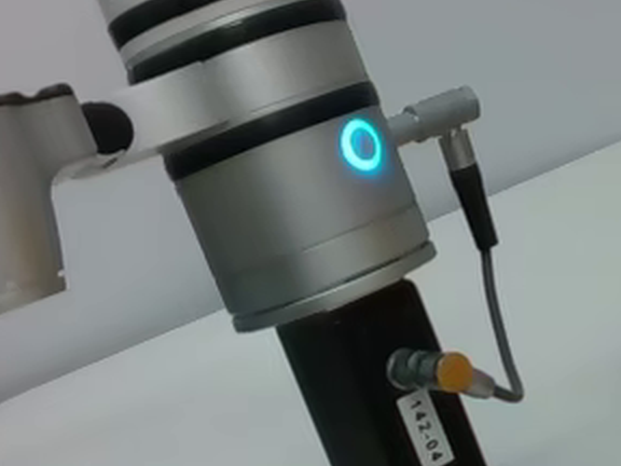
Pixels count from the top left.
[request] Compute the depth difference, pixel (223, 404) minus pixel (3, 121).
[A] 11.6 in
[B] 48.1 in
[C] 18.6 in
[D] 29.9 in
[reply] C
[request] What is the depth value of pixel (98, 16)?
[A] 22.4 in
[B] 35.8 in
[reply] B
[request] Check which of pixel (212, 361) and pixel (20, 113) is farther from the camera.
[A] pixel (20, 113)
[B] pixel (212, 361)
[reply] B
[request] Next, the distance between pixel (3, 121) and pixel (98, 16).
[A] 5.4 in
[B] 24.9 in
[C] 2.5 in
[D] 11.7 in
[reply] B
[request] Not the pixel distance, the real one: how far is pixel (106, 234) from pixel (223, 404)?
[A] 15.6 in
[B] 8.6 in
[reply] B
